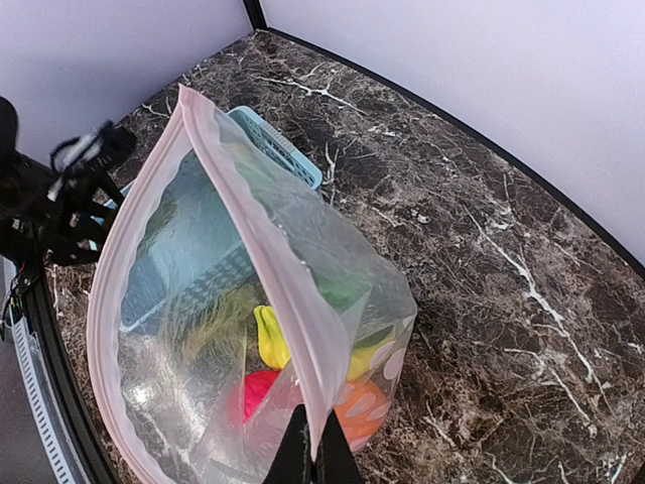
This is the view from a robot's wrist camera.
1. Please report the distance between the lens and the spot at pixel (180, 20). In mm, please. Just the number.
665
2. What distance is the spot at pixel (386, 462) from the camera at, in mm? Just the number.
306
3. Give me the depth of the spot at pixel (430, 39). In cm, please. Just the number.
44.3
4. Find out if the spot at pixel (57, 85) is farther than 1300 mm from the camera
No.
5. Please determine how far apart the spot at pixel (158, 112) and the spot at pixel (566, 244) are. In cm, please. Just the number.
78.4
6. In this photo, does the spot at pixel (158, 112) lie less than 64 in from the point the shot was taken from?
Yes.
